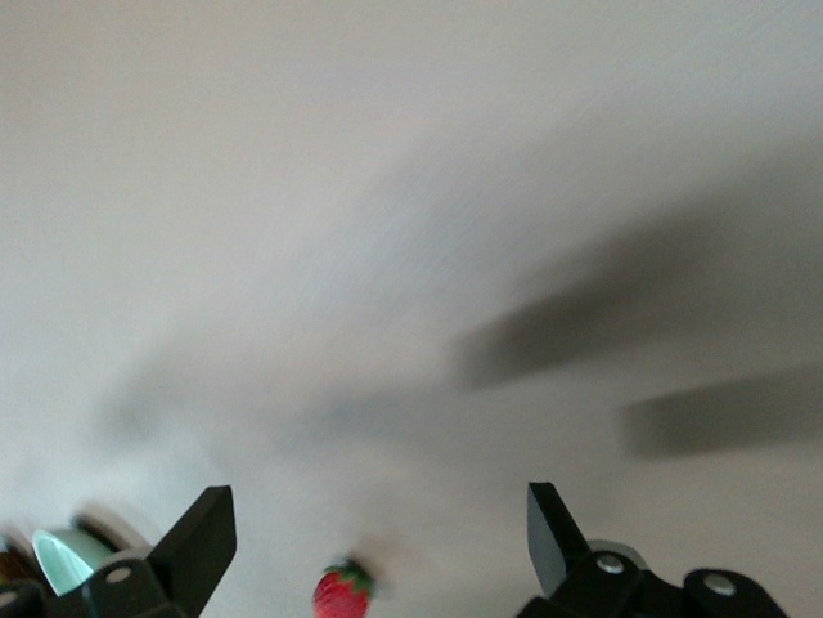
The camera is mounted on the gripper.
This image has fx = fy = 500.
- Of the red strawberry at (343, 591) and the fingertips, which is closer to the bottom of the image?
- the red strawberry at (343, 591)
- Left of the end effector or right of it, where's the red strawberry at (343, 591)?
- left
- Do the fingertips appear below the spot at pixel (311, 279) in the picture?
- yes
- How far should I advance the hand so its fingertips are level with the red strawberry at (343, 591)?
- 89 millimetres
